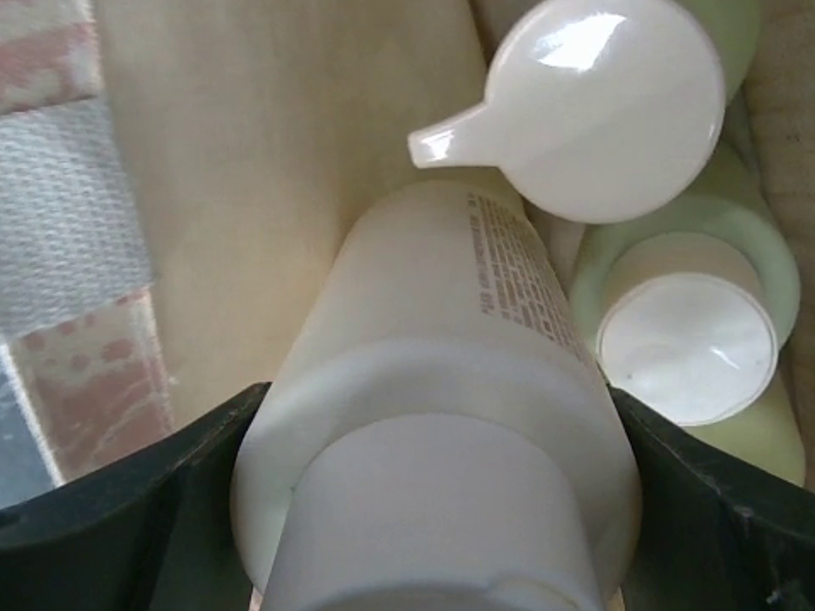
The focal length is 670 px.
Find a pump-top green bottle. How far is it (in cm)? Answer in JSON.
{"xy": [608, 97], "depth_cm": 13.3}
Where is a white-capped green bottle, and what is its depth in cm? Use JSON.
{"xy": [685, 347], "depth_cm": 18.1}
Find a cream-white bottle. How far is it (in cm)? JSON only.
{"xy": [438, 462], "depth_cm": 8.6}
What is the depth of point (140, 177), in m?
0.13
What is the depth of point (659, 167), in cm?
13.6
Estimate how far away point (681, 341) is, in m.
0.18
